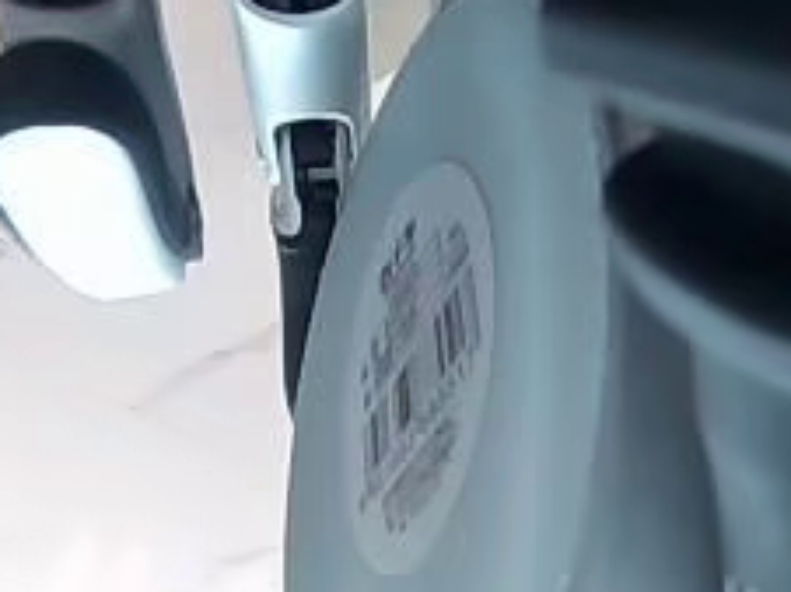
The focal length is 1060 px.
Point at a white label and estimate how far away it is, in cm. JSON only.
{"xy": [432, 303], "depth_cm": 9.6}
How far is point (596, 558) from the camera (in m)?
0.072
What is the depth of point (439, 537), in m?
0.089
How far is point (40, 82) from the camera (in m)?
0.107
